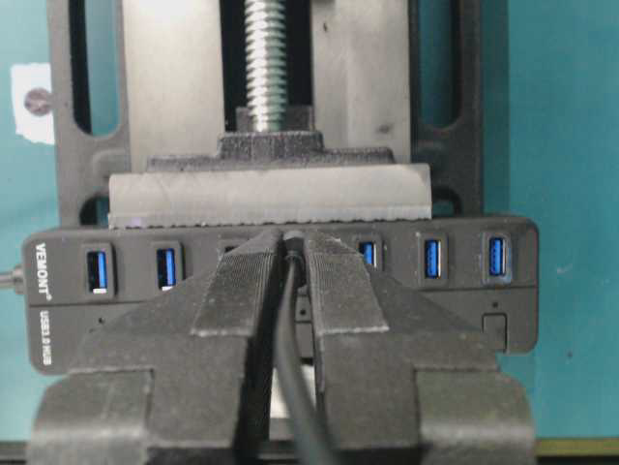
Input: is pixel x=324, y=109 nearer to camera compared to pixel x=483, y=128
Output: yes
Input: If you stretched a string from the silver screw seen at x=270, y=60 straight to pixel x=594, y=183, how long would it be? Use millimetres. Digits only.
Output: 145
Input: From the camera, how far is the silver screw seen at x=270, y=60? Use millimetres. Digits only.
Output: 194
Input: How far off is pixel x=442, y=447 from whoever took this picture? Use millimetres. Digits only.
Output: 91
